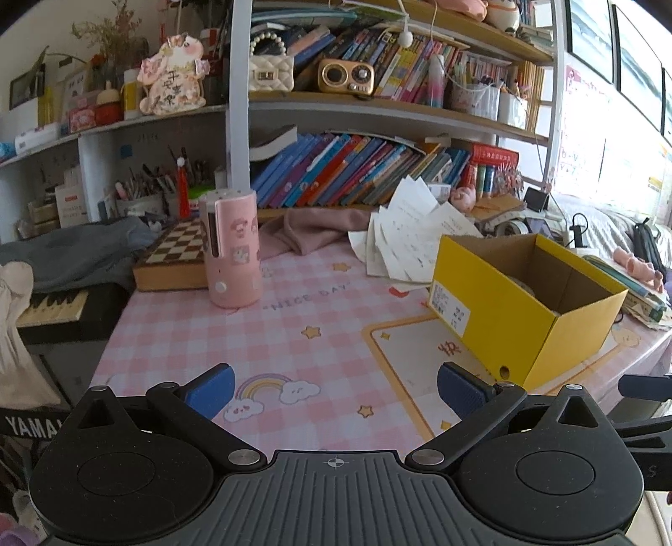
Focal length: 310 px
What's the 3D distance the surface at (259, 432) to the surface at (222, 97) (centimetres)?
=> I'd say 67.7 cm.
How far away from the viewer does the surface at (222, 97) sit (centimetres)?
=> I'd estimate 58.1 cm.
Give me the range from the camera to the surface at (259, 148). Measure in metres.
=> About 0.643 m from the camera.
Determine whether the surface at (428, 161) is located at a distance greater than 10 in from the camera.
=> Yes
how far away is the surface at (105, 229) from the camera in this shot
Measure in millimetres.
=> About 518 mm.
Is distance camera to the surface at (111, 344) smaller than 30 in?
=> Yes
